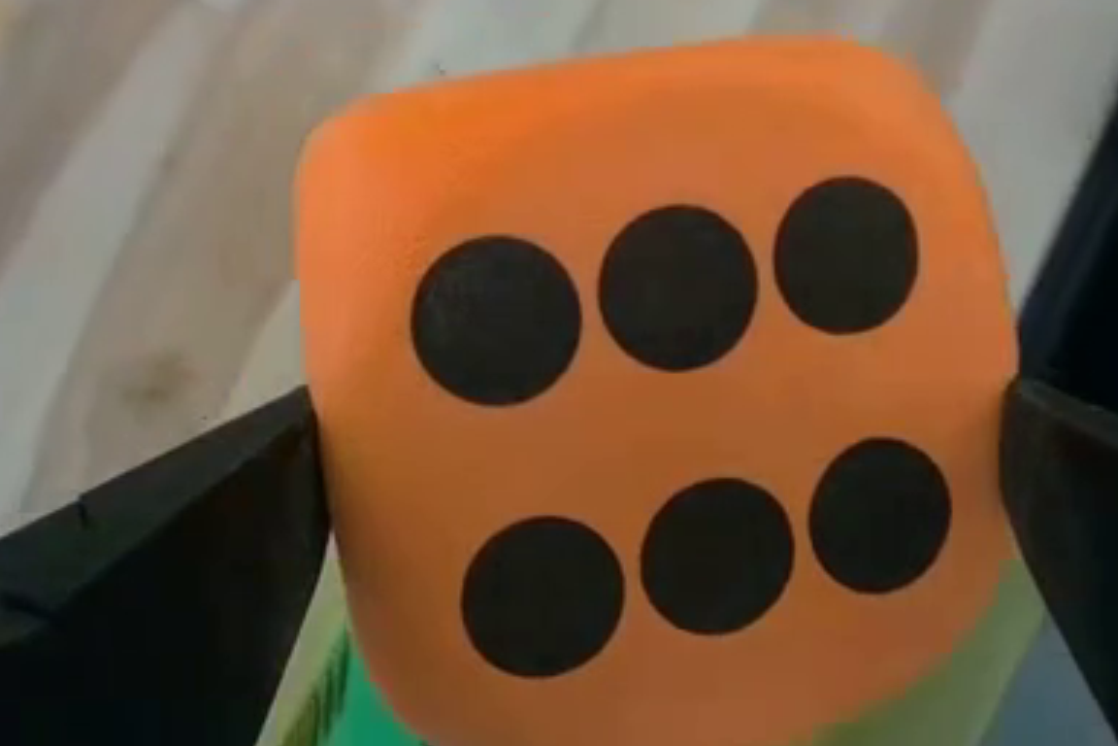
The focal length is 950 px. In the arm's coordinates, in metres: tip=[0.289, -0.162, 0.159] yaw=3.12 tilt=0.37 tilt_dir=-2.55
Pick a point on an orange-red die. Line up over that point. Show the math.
Orange-red die: at (650, 406)
Spot straight below the gripper: (674, 417)
Offset right in the image ≈ -0.007 m
Offset up in the image ≈ 0.005 m
Image right, in the arm's axes = (cos(yaw), sin(yaw)) = (cos(3.12), sin(3.12)) = (-1.000, 0.022)
Image up, in the arm's axes = (-sin(yaw), cos(yaw)) = (-0.022, -1.000)
Move = offset right · image right + offset up · image up = -0.007 · (-1.000, 0.022) + 0.005 · (-0.022, -1.000) = (0.007, -0.005) m
Target = tip + move = (0.289, -0.162) + (0.007, -0.005) = (0.296, -0.167) m
Length of the move = √(0.007² + (-0.005)²) = 0.009 m
Lined up already (within 0.02 m)? 0.009 < 0.02, so yes
